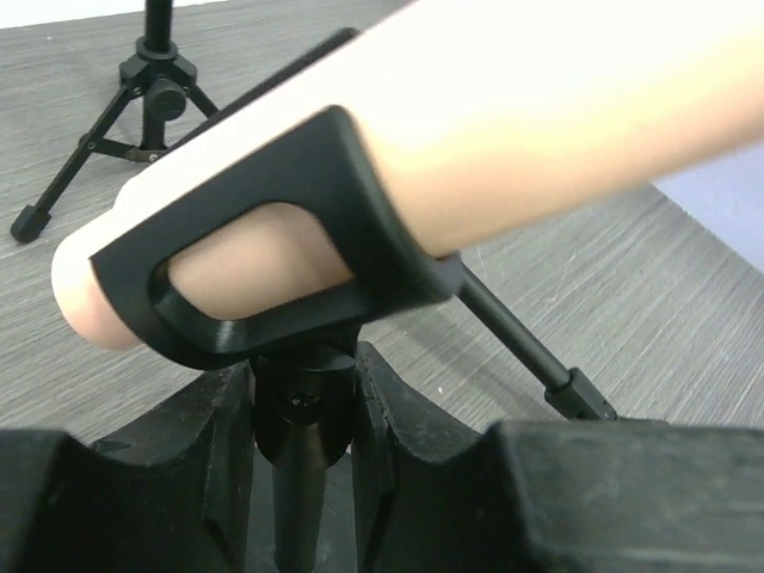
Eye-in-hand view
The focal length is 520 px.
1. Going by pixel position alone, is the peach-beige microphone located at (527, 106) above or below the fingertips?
above
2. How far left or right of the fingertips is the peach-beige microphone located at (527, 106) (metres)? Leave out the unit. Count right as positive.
+0.027
